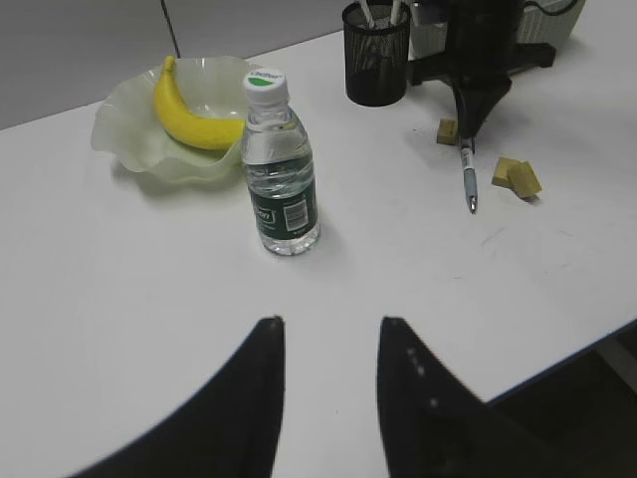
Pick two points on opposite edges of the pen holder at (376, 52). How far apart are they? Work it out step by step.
Actual span ≈ 7.4 cm
Edge pixels: (344, 53), (407, 53)
Apparent span = 407 - 344 = 63 px
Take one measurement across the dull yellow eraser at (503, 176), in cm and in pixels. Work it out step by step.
Actual span ≈ 3.1 cm
Edge pixels: (499, 187), (510, 159)
Apparent span = √((510 - 499)² + (187 - 159)²) = 30 px
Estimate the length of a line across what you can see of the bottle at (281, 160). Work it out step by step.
Actual span ≈ 5.5 cm
Edge pixels: (243, 166), (311, 156)
Apparent span = √((311 - 243)² + (166 - 156)²) = 69 px
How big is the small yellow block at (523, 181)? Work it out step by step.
Actual span ≈ 3.1 cm
Edge pixels: (516, 165), (530, 195)
Apparent span = √((530 - 516)² + (195 - 165)²) = 33 px
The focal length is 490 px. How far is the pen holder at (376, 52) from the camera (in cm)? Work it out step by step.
Depth = focal length · actual span / apparent span = 490 · 7.4 / 63 = 57.6 cm
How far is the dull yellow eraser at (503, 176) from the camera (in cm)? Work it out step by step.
Depth = focal length · actual span / apparent span = 490 · 3.1 / 30 = 50.6 cm
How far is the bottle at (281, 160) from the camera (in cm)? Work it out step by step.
Depth = focal length · actual span / apparent span = 490 · 5.5 / 69 = 39.1 cm
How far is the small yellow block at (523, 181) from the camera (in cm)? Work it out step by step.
Depth = focal length · actual span / apparent span = 490 · 3.1 / 33 = 46.0 cm
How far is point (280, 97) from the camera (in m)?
0.351
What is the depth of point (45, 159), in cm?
58.3
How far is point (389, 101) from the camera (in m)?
0.610
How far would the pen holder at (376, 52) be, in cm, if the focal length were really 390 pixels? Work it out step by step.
Depth = focal length · actual span / apparent span = 390 · 7.4 / 63 = 45.8 cm
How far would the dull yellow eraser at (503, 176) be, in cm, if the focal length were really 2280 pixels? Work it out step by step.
Depth = focal length · actual span / apparent span = 2280 · 3.1 / 30 = 235.6 cm
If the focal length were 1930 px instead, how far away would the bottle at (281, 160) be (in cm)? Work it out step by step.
Depth = focal length · actual span / apparent span = 1930 · 5.5 / 69 = 153.8 cm
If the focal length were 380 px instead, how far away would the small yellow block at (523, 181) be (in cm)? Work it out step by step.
Depth = focal length · actual span / apparent span = 380 · 3.1 / 33 = 35.7 cm
